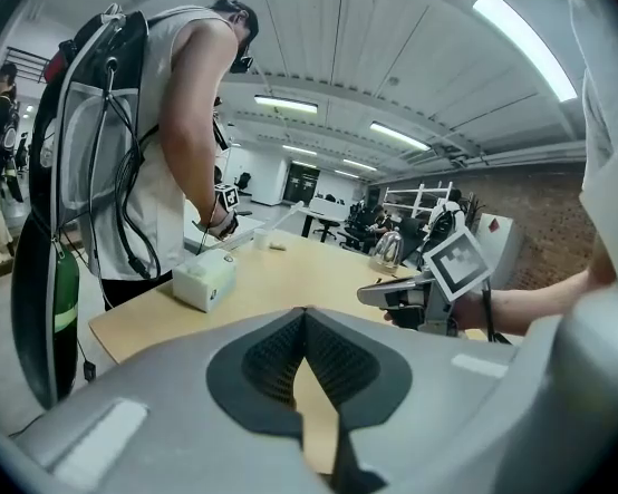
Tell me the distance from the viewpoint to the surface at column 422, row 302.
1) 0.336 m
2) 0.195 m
2) 0.195 m
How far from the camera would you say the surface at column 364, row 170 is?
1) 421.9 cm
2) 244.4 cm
1) 421.9 cm
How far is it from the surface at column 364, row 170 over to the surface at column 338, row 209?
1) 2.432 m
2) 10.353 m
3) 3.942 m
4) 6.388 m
1) 2.432 m
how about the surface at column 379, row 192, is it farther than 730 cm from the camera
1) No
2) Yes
1) No
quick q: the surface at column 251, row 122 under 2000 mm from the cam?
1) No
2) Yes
1) No
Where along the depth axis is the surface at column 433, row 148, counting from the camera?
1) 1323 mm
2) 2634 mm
2) 2634 mm
